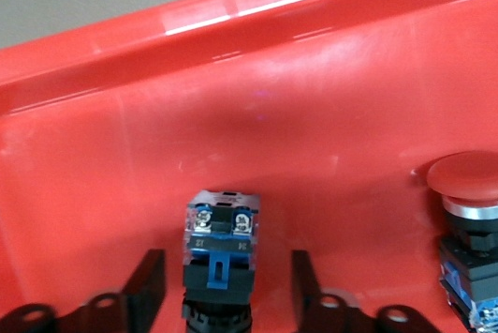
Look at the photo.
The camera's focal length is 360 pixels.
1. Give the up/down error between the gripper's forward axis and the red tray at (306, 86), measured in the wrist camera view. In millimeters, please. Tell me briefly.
Target offset 82 millimeters up.
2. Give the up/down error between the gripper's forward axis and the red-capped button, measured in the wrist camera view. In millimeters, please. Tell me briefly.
Target offset 44 millimeters up.
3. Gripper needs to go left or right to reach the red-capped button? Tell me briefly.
Right, as far as I can tell.
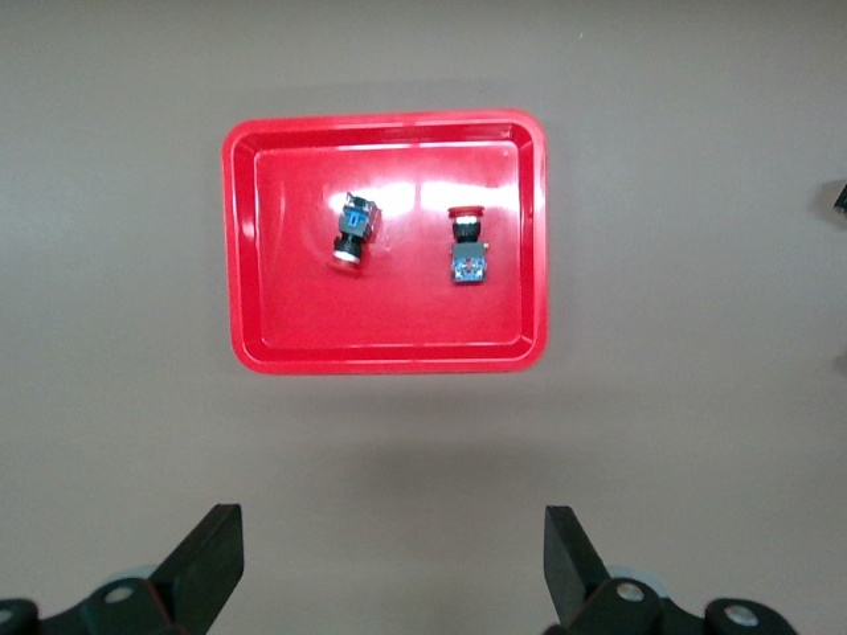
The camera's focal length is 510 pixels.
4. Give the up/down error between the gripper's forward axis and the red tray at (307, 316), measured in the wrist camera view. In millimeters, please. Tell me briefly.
Target offset 34 millimeters up.
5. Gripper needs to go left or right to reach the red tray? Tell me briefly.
Left, as far as I can tell.
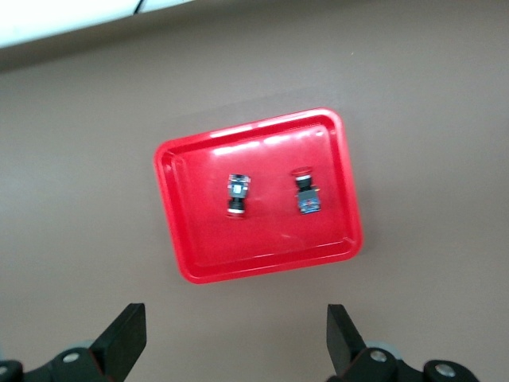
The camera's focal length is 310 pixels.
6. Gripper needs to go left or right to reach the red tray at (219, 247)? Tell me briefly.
Left, as far as I can tell.
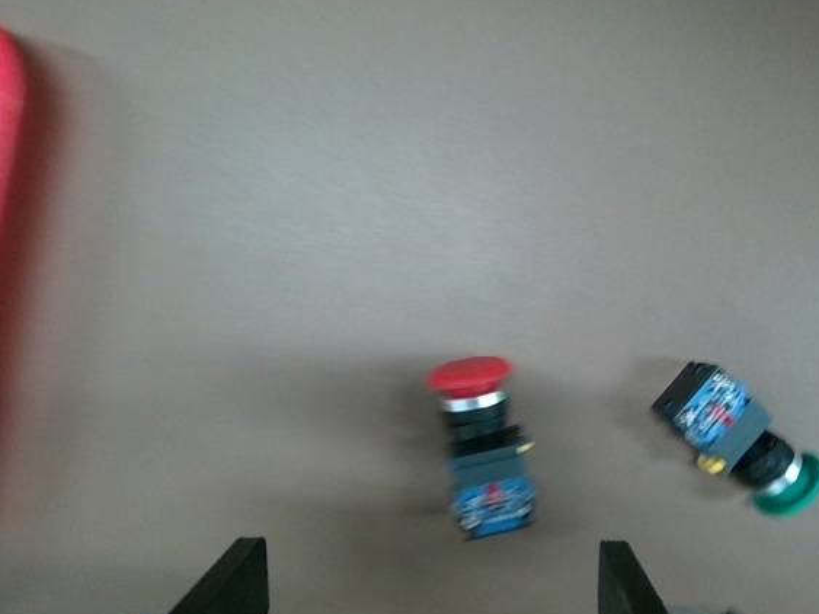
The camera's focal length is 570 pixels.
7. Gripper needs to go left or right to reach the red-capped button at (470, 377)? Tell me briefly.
Right, as far as I can tell.
